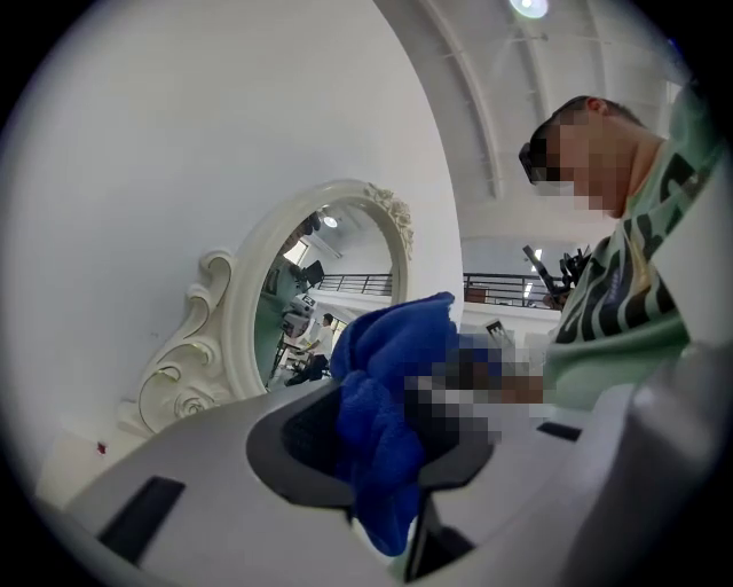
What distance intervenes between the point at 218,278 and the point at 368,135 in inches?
22.76

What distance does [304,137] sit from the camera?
11.36 inches

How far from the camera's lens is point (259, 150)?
23.0cm

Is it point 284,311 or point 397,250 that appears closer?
point 284,311

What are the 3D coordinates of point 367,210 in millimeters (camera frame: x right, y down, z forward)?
(3, -233, 461)

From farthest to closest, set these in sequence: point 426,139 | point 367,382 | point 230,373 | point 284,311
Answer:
point 426,139
point 284,311
point 230,373
point 367,382

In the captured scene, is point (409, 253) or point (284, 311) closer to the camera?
point (284, 311)

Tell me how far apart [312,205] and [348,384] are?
322 millimetres

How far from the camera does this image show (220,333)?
0.207 meters

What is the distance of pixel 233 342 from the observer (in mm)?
220

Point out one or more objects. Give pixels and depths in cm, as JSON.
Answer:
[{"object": "blue cloth", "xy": [385, 400], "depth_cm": 8.5}]

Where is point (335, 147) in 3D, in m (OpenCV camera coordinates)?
(-0.077, -0.362, 0.352)

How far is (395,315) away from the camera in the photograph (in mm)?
106

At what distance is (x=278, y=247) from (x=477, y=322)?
3959mm

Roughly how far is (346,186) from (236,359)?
41.0 centimetres

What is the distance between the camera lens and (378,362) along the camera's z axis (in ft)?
0.317

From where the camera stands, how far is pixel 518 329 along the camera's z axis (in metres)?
2.806

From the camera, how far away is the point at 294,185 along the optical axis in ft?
0.948
